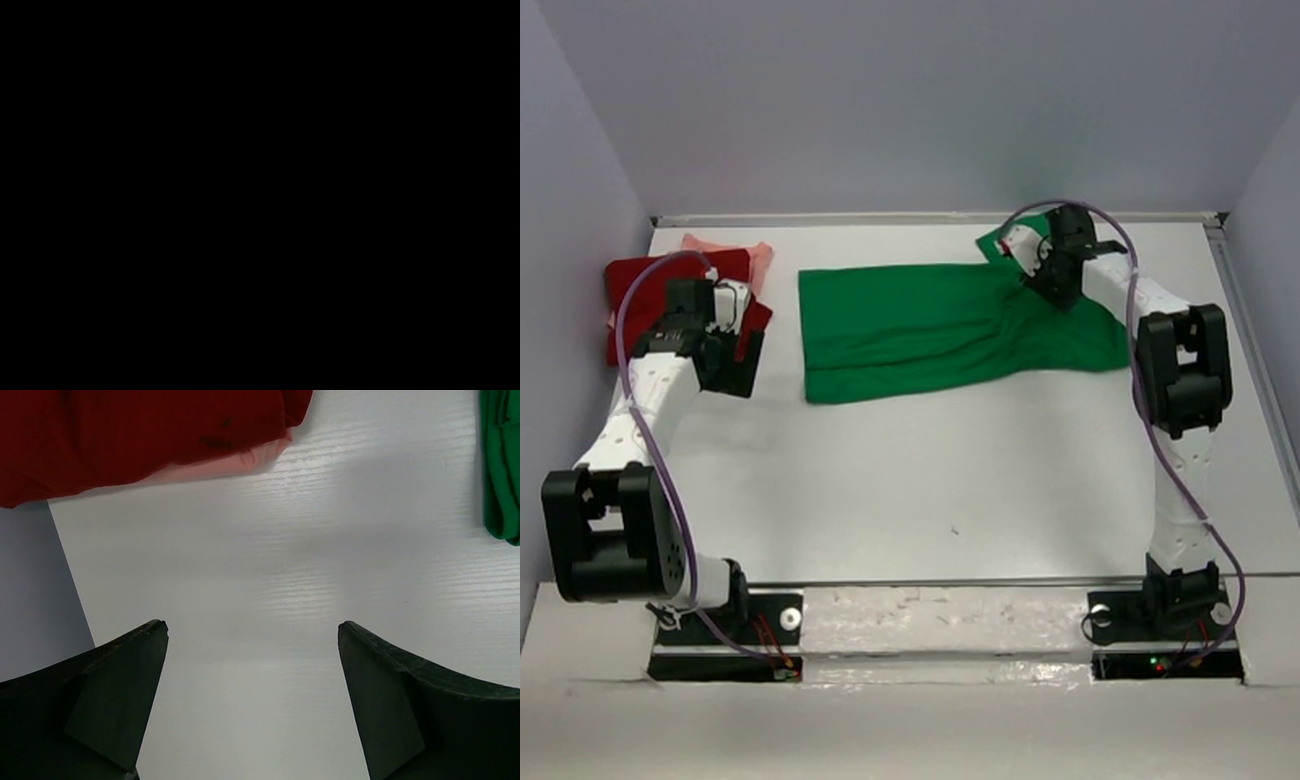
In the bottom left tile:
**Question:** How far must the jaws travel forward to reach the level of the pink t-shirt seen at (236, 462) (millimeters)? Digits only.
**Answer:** 101

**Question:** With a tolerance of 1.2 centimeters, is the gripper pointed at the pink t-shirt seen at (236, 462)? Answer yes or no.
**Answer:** no

